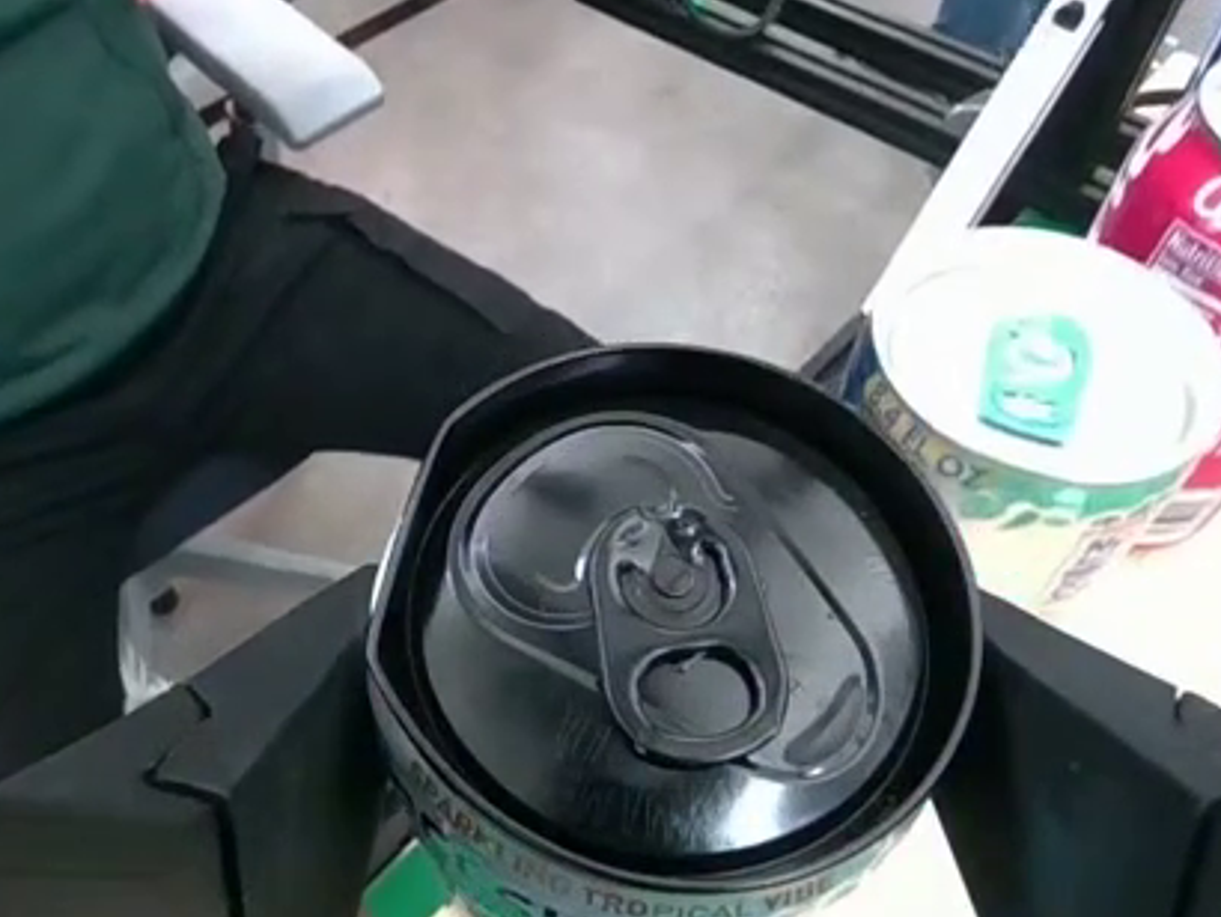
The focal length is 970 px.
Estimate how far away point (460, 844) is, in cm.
8.5
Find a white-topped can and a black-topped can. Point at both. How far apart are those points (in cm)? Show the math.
White-topped can: at (1043, 391), depth ≈ 14.3 cm
Black-topped can: at (680, 632), depth ≈ 8.4 cm
Gap in the image plane ≈ 6.6 cm
Depth gap = 14.3 - 8.4 = 5.9 cm
Distance = sqrt(gap in the image plane^2 + depth gap^2) = sqrt(6.6^2 + 5.9^2) = 8.9 cm
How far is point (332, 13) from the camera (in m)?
2.134
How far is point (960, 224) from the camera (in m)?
0.384
